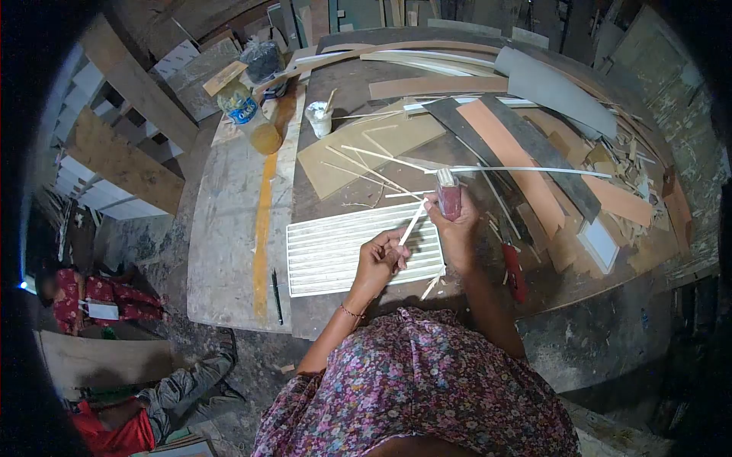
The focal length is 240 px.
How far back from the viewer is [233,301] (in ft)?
1.809

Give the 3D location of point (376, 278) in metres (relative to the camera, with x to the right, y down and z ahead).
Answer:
(-0.004, 0.060, 0.336)

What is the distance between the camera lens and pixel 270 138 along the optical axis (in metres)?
0.622

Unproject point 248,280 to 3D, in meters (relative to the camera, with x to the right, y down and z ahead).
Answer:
(-0.360, 0.123, 0.566)

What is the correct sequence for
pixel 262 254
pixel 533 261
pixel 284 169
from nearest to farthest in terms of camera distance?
pixel 533 261, pixel 262 254, pixel 284 169

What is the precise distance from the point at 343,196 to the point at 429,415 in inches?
18.49

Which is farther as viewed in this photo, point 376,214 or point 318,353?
point 376,214

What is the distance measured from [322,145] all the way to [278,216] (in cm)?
22.8

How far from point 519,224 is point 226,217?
0.825 metres

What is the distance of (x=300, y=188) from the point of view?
1.812ft

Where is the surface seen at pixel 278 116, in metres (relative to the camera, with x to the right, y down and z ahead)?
(-0.363, -0.433, 0.711)

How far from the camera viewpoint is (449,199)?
0.955 ft

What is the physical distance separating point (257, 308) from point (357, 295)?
1.208ft

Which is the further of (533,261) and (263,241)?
(263,241)

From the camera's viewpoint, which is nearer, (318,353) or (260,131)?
(318,353)

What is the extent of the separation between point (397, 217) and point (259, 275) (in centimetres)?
39.1

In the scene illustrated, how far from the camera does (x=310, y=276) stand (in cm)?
49.7

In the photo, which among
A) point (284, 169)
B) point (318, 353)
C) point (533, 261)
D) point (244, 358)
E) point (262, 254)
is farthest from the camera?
point (244, 358)

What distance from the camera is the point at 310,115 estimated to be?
0.518 m

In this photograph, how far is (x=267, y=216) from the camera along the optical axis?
610 mm

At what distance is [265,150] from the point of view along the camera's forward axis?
64.8 centimetres

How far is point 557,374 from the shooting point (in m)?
1.035

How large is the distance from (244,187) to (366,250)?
535mm
